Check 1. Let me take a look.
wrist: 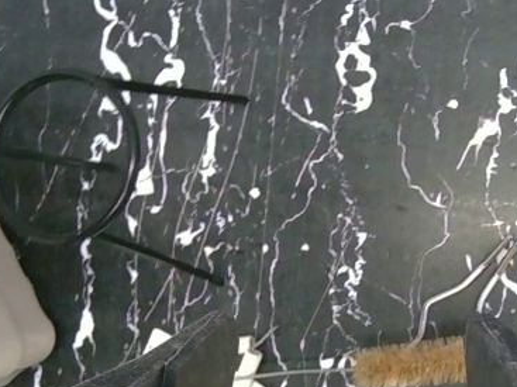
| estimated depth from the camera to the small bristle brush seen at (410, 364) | 33.2 cm |
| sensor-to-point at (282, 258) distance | 39.1 cm |
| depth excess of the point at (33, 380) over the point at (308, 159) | 6.7 cm |
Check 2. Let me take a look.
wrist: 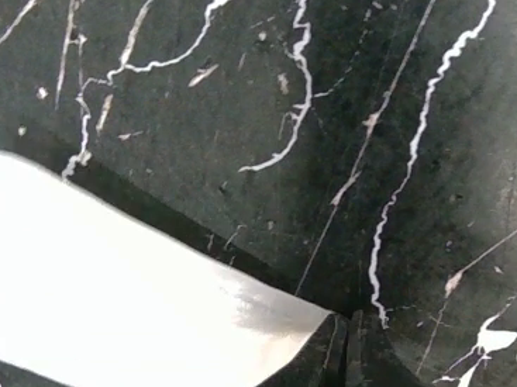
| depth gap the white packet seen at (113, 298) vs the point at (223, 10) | 3.6 cm |
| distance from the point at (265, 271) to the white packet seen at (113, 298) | 4.0 cm |
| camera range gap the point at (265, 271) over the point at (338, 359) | 3.4 cm |
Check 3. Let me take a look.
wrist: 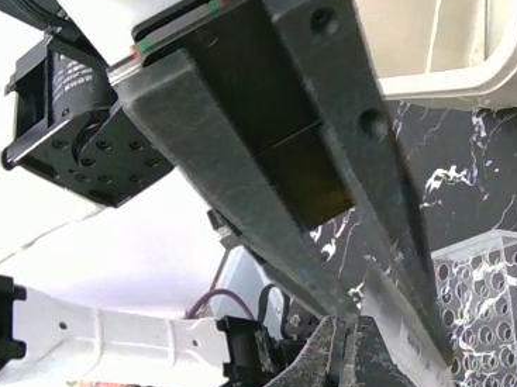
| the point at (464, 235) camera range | 50.8 cm |
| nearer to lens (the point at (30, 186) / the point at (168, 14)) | the point at (168, 14) |
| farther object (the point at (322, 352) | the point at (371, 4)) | the point at (371, 4) |
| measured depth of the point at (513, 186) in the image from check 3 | 46.5 cm |
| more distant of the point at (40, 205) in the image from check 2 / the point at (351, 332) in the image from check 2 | the point at (40, 205) in the image from check 2 |
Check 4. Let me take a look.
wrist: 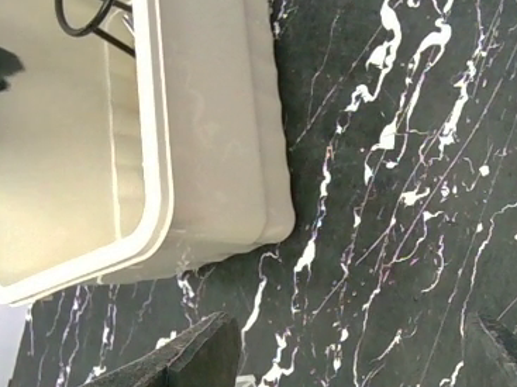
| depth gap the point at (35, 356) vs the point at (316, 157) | 26.4 cm |
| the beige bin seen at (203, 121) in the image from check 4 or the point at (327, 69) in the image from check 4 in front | the beige bin seen at (203, 121) in the image from check 4 |
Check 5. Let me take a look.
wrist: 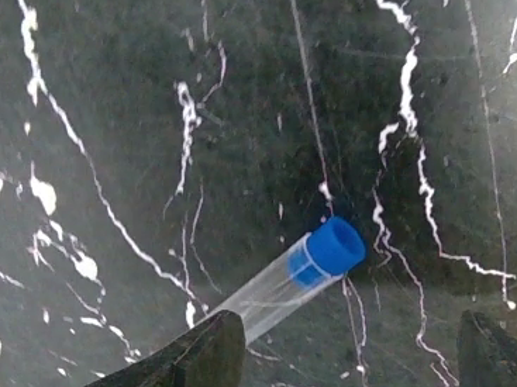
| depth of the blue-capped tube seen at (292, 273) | 15.0 cm |
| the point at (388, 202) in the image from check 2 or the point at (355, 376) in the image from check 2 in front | the point at (355, 376) in the image from check 2 |
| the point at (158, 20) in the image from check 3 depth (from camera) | 18.4 cm |
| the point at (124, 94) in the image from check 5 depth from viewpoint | 14.6 cm |
